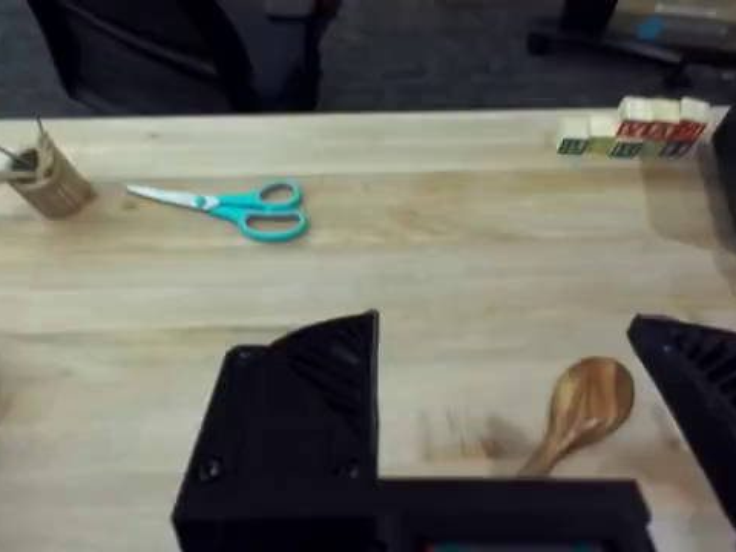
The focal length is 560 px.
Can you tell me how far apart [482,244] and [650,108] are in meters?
0.24

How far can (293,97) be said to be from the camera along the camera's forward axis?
1210mm

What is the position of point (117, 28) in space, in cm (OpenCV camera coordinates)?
(-45.4, -44.9, 102.8)

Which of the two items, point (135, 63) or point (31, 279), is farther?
point (135, 63)

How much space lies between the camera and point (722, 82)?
1831mm

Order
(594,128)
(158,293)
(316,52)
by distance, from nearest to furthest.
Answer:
(158,293), (594,128), (316,52)

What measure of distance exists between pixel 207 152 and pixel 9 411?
0.33m

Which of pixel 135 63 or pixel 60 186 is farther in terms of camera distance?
pixel 135 63

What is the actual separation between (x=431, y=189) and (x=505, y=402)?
24.9 cm

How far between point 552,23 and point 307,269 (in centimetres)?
163.1

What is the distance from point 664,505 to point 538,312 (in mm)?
205

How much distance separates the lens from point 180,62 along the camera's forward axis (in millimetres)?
1048

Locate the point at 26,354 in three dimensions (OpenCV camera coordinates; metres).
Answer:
(-0.331, 0.077, 0.548)

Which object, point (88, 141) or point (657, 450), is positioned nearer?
point (657, 450)

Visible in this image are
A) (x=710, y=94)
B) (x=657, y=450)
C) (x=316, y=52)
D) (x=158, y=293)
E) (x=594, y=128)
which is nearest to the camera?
(x=657, y=450)

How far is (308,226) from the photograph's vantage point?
611 millimetres

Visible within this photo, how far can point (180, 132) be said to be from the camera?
2.188ft

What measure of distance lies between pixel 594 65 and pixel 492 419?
1.71 m

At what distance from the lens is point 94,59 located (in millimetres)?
1173

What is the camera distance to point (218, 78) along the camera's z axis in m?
1.05

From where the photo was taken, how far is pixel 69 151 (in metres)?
0.65

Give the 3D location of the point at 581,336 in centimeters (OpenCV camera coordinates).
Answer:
(21.5, 6.1, 55.5)

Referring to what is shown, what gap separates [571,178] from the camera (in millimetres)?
638
